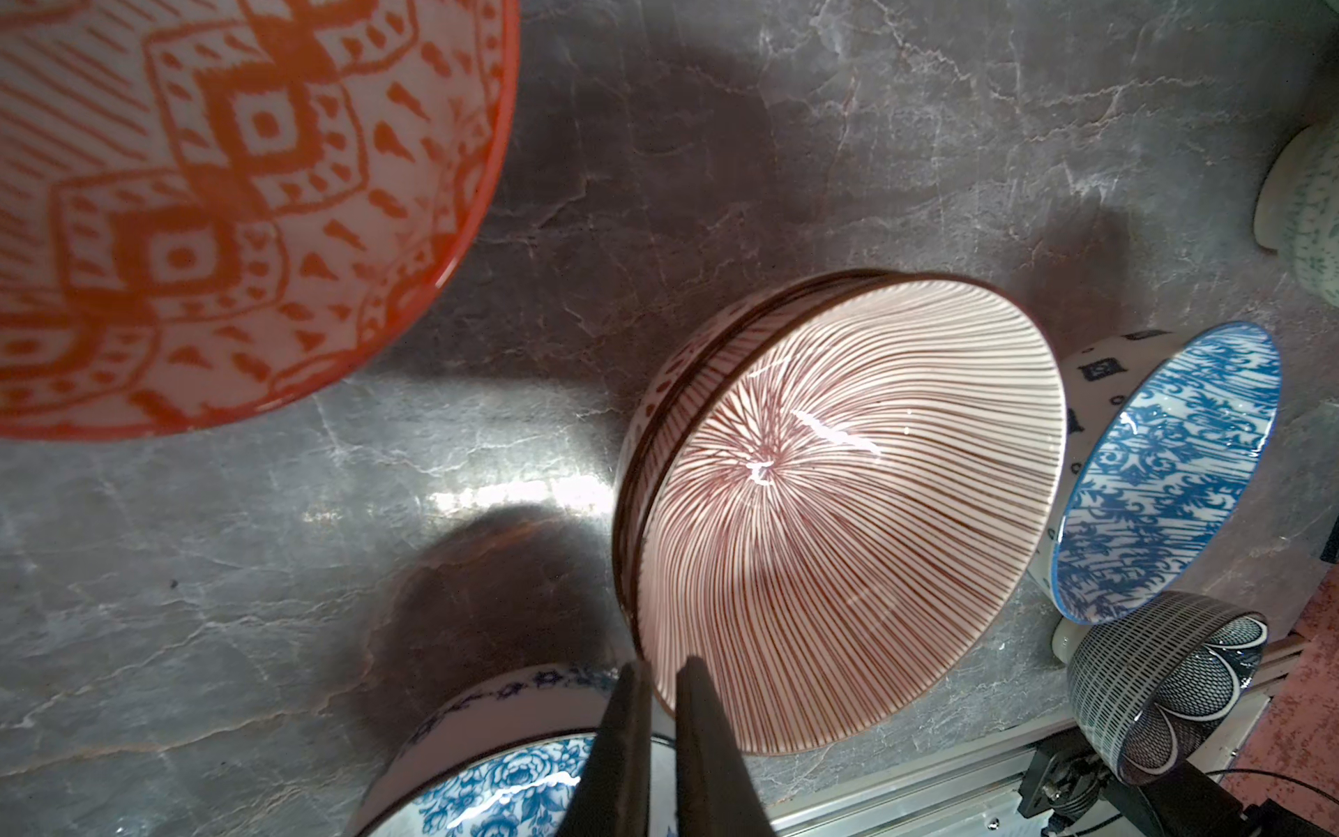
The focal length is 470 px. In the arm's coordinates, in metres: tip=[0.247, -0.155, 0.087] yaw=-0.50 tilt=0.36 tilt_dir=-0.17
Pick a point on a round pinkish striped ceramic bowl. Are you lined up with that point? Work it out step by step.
Round pinkish striped ceramic bowl: pixel (834, 547)
Where the gripper would land: (590, 495)
Gap right in the image ≈ 0.070 m
Gap up in the image ≈ -0.010 m
Image right, in the arm's axes = (cos(yaw), sin(yaw)) = (cos(-0.50), sin(-0.50)) = (0.878, -0.479)
Image up, in the arm's axes = (-sin(yaw), cos(yaw)) = (0.479, 0.878)
Move = gap right × image right + gap up × image up = 0.070 × (0.878, -0.479) + (-0.010) × (0.479, 0.878) = (0.057, -0.042) m
Target = tip + move = (0.247, -0.155) + (0.057, -0.042) = (0.304, -0.197) m
Length of the move = √(0.057² + (-0.042)²) = 0.071 m
Lined up (within 0.02 m)? 0.071 ≥ 0.02, so no
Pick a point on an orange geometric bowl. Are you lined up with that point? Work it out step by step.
Orange geometric bowl: pixel (253, 155)
Where the gripper would land: (590, 495)
Gap right in the image ≈ -0.068 m
Gap up in the image ≈ 0.095 m
Image right, in the arm's axes = (cos(yaw), sin(yaw)) = (cos(-0.50), sin(-0.50)) = (0.878, -0.479)
Image up, in the arm's axes = (-sin(yaw), cos(yaw)) = (0.479, 0.878)
Move = gap right × image right + gap up × image up = -0.068 × (0.878, -0.479) + 0.095 × (0.479, 0.878) = (-0.014, 0.116) m
Target = tip + move = (0.247, -0.155) + (-0.014, 0.116) = (0.233, -0.039) m
Length of the move = √((-0.014)² + 0.116²) = 0.117 m
Lined up (within 0.02 m)? 0.117 ≥ 0.02, so no
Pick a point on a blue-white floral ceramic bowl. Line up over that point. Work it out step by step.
Blue-white floral ceramic bowl: pixel (1174, 399)
Where the gripper would land: (590, 495)
Gap right in the image ≈ 0.254 m
Gap up in the image ≈ 0.013 m
Image right, in the arm's axes = (cos(yaw), sin(yaw)) = (cos(-0.50), sin(-0.50)) = (0.878, -0.479)
Image up, in the arm's axes = (-sin(yaw), cos(yaw)) = (0.479, 0.878)
Move = gap right × image right + gap up × image up = 0.254 × (0.878, -0.479) + 0.013 × (0.479, 0.878) = (0.229, -0.110) m
Target = tip + move = (0.247, -0.155) + (0.229, -0.110) = (0.476, -0.265) m
Length of the move = √(0.229² + (-0.110)²) = 0.254 m
Already lined up (within 0.02 m)? 0.254 ≥ 0.02, so no
